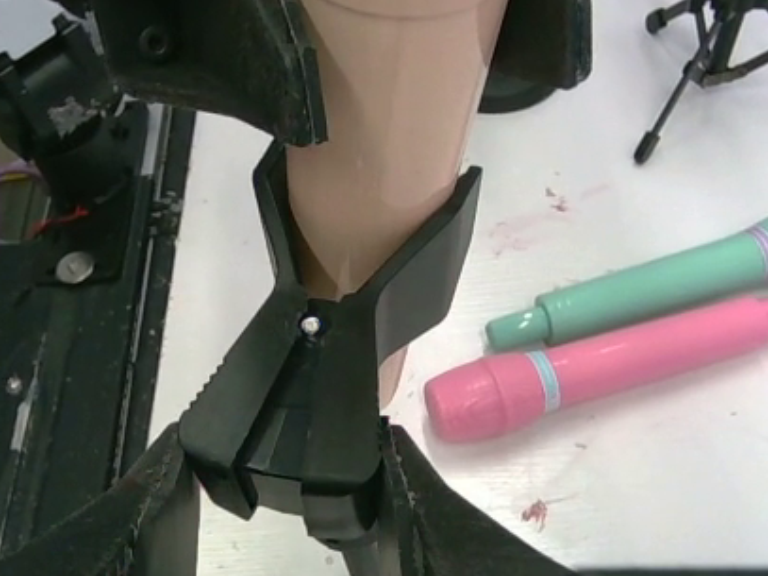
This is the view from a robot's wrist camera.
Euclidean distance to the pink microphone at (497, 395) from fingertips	0.281 meters
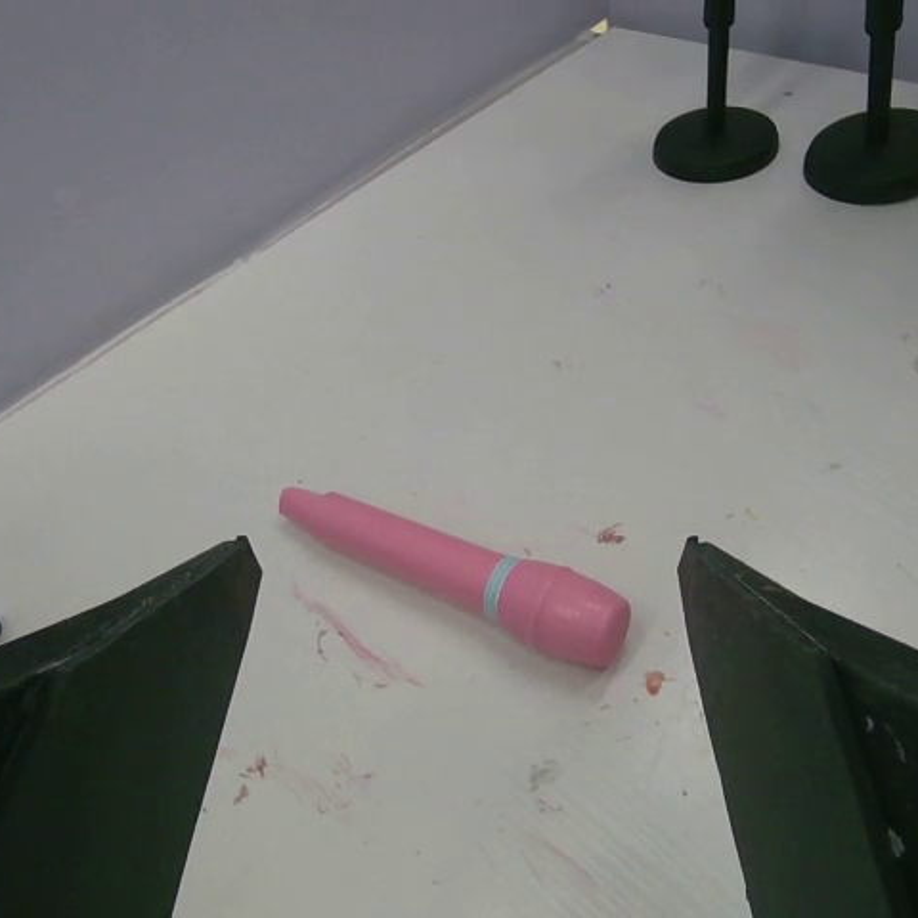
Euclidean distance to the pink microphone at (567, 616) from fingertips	0.230 meters
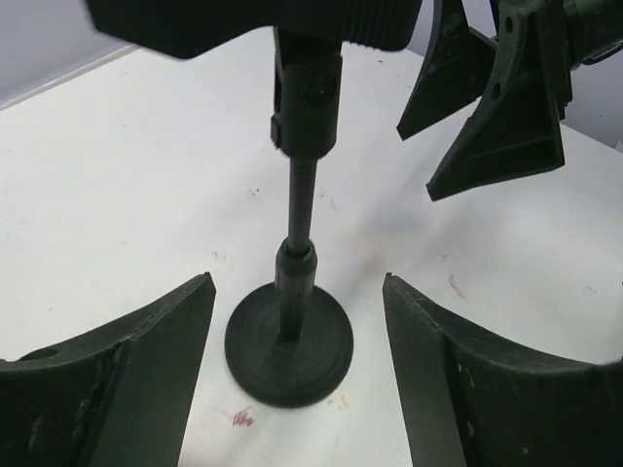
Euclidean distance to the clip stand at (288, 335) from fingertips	0.168 meters
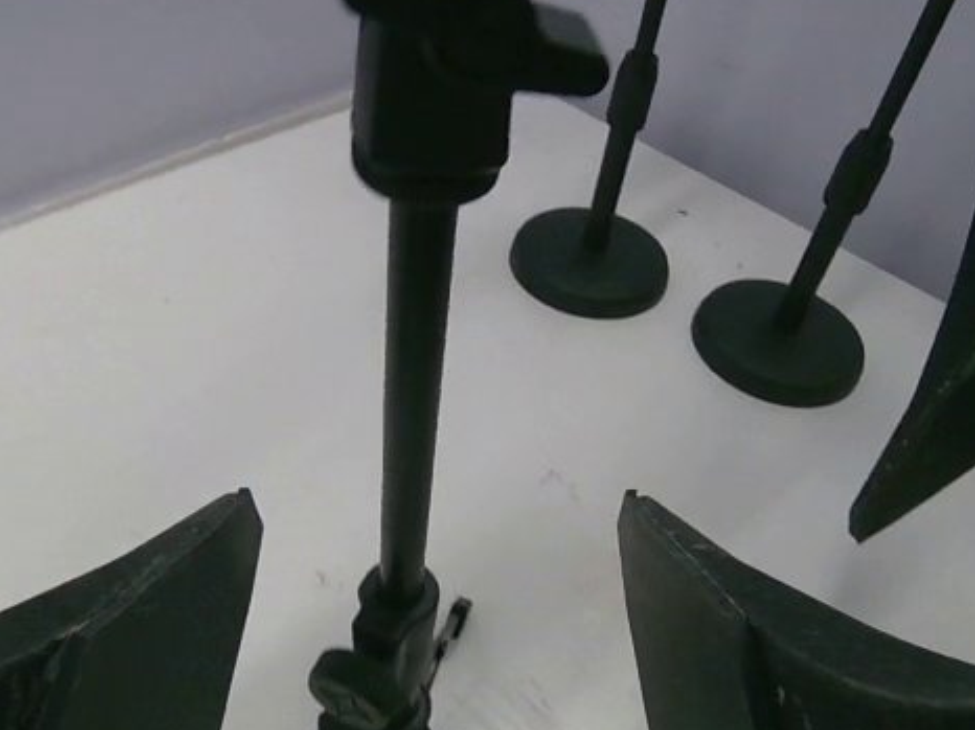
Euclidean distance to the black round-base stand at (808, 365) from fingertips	0.417 meters
